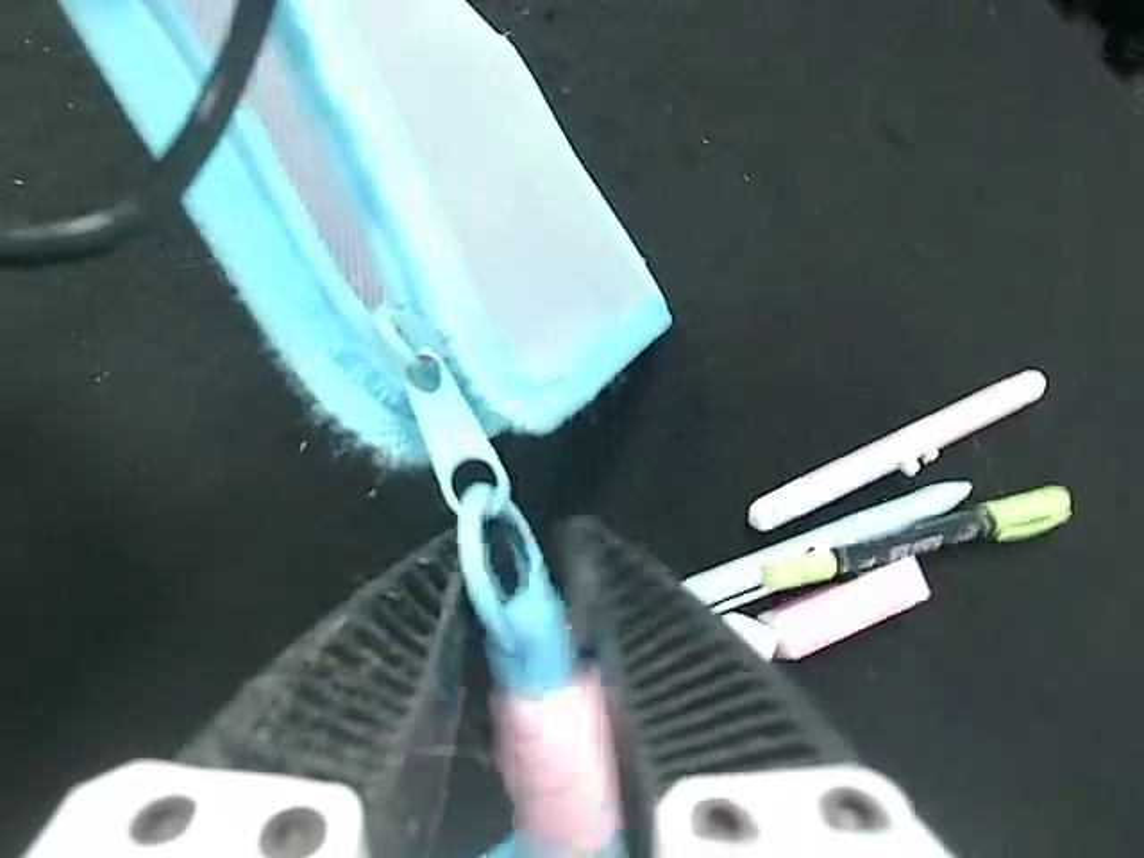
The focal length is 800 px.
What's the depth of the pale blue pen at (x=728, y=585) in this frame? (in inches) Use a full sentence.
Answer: In camera coordinates, the pale blue pen at (x=728, y=585) has a depth of 10.6 in.
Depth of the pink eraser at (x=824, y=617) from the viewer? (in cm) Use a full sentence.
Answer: The depth of the pink eraser at (x=824, y=617) is 27.5 cm.
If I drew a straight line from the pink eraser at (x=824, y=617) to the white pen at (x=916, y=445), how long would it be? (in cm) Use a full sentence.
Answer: The pink eraser at (x=824, y=617) and the white pen at (x=916, y=445) sit about 7.3 cm from each other.
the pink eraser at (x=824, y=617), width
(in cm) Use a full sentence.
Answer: The pink eraser at (x=824, y=617) has a width of 1.7 cm.
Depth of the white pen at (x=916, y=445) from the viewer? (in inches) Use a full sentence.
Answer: Relative to the camera, the white pen at (x=916, y=445) sits at a depth of 11.6 in.
